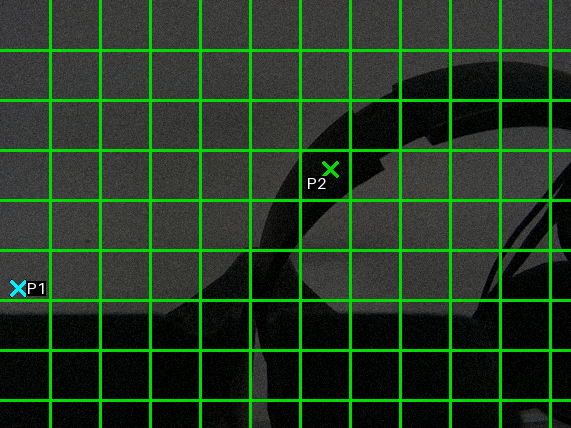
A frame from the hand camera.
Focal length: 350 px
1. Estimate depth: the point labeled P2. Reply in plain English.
The distance from the camera to the point labeled P2 is 90 mm.
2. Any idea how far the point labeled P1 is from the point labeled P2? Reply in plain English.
Measured point to point, the point labeled P1 and the point labeled P2 are 416 mm apart.
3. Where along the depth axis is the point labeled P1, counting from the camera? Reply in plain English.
The photo places the point labeled P1 at a depth of 372 mm.
